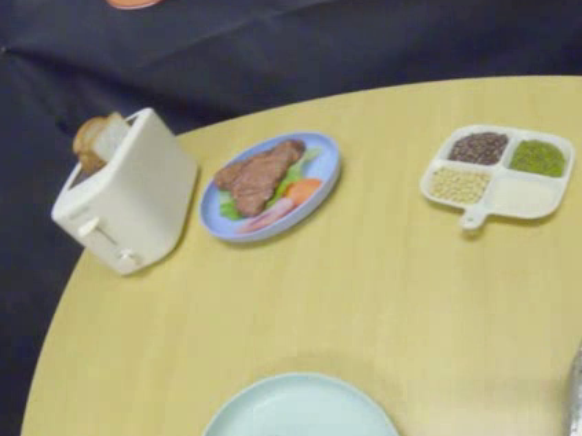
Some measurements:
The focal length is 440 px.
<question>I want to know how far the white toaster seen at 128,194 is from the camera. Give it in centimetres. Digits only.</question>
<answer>54.2</answer>
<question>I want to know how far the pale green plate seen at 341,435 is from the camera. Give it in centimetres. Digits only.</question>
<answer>32.0</answer>
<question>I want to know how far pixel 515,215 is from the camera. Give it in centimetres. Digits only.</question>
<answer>40.9</answer>
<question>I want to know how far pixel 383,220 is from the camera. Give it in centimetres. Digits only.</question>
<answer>49.7</answer>
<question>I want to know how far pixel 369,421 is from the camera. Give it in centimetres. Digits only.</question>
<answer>31.5</answer>
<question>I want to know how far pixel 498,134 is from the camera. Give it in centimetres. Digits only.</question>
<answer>52.7</answer>
